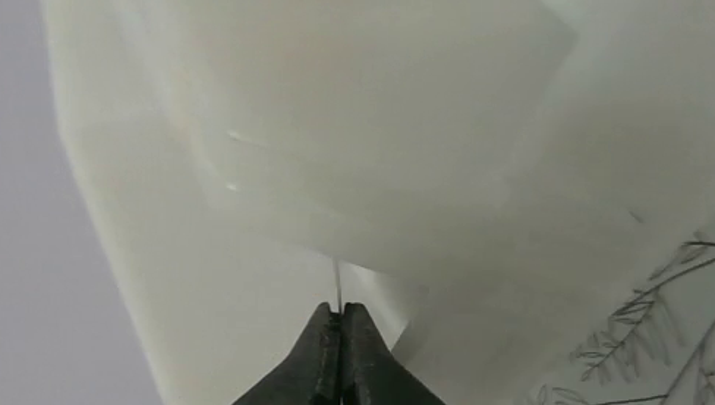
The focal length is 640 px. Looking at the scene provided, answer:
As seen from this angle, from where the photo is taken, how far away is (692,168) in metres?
0.114

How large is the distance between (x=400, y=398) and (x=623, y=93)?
7.3 cm

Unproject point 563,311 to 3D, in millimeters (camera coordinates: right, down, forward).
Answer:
(48, 26, 147)

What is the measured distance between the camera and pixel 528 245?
14.6cm

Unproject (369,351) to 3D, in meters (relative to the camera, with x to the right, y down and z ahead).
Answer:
(0.002, 0.026, 0.110)

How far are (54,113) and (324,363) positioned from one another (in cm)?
30.8

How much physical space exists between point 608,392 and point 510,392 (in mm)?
33

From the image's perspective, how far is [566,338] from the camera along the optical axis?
0.150 meters

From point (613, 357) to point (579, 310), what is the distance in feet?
0.041

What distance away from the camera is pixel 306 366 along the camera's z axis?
0.103m

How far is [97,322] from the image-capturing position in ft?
1.589

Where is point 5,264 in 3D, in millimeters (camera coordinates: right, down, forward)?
(-228, 40, 402)

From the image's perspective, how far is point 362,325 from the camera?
0.127m

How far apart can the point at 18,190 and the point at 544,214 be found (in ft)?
1.102

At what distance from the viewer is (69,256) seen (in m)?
0.427

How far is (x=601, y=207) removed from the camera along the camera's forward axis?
13.0 cm

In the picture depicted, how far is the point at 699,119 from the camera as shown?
0.364 feet

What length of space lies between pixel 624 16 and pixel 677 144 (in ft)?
0.082
